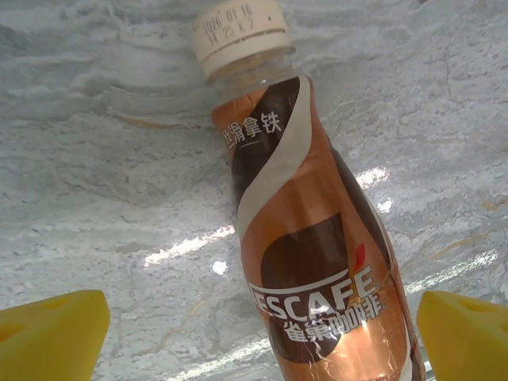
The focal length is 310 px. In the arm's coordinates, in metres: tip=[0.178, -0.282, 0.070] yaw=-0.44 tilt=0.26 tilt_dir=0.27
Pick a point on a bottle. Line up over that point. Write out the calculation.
Bottle: at (320, 263)
Spot straight below the gripper: (254, 283)
Gap right in the picture ≈ 0.019 m
Gap up in the picture ≈ 0.011 m
Picture right, in the arm's axes = (cos(yaw), sin(yaw)) = (cos(-0.44), sin(-0.44)) = (0.905, -0.426)
Picture up, in the arm's axes = (-sin(yaw), cos(yaw)) = (0.426, 0.905)
Move = gap right × picture right + gap up × picture up = 0.019 × (0.905, -0.426) + 0.011 × (0.426, 0.905) = (0.022, 0.002) m
Goal = tip + move = (0.178, -0.282) + (0.022, 0.002) = (0.200, -0.280) m
Length of the move = √(0.022² + 0.002²) = 0.022 m
Lined up to begin with (within 0.02 m)? 0.022 ≥ 0.02, so no
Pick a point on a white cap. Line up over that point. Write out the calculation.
White cap: at (236, 29)
Spot straight below the gripper: (254, 283)
Gap right in the picture ≈ -0.003 m
Gap up in the picture ≈ 0.081 m
Picture right, in the arm's axes = (cos(yaw), sin(yaw)) = (cos(-0.44), sin(-0.44)) = (0.905, -0.426)
Picture up, in the arm's axes = (-sin(yaw), cos(yaw)) = (0.426, 0.905)
Move = gap right × picture right + gap up × picture up = -0.003 × (0.905, -0.426) + 0.081 × (0.426, 0.905) = (0.032, 0.075) m
Goal = tip + move = (0.178, -0.282) + (0.032, 0.075) = (0.210, -0.207) m
Length of the move = √(0.032² + 0.075²) = 0.082 m
Lined up to begin with (within 0.02 m)? 0.082 ≥ 0.02, so no
